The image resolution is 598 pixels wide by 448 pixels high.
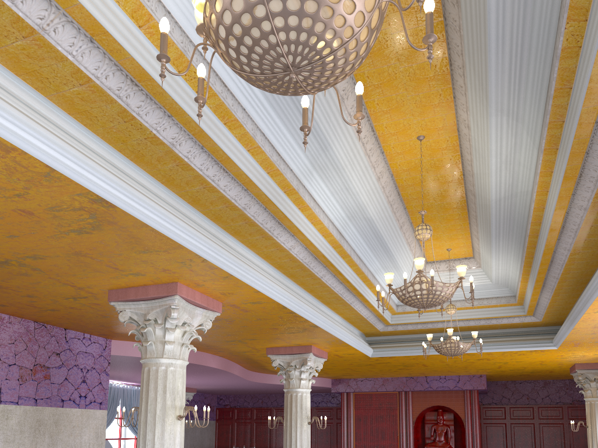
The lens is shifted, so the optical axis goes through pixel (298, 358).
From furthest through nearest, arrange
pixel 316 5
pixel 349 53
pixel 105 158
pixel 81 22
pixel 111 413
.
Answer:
1. pixel 111 413
2. pixel 105 158
3. pixel 81 22
4. pixel 349 53
5. pixel 316 5

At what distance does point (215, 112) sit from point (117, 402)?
12852 mm

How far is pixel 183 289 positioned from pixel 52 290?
5.78ft

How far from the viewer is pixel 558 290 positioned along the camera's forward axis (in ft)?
26.9

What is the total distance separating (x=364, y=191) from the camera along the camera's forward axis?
252 inches

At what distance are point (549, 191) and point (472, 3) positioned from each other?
2.40 m

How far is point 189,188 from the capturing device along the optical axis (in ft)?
15.8

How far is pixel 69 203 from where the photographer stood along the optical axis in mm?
3908

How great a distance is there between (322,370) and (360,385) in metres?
2.64

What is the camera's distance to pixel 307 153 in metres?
5.33

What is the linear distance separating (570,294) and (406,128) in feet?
14.9

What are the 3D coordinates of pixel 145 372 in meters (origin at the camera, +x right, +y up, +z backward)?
(-1.94, -0.18, -6.30)

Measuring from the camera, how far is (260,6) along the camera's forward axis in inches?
68.1

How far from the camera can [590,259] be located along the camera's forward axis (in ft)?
22.0

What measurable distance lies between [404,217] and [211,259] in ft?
13.1

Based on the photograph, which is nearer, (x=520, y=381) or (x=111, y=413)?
(x=111, y=413)

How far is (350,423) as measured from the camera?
17.1m

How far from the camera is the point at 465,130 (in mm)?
5516

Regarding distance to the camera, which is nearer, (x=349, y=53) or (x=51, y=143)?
(x=349, y=53)

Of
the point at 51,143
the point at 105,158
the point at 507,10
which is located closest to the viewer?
the point at 51,143

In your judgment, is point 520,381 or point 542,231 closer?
point 542,231

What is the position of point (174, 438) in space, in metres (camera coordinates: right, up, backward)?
(-1.55, -1.00, -6.21)

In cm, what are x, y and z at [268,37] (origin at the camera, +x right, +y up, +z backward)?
(-11, 116, -181)
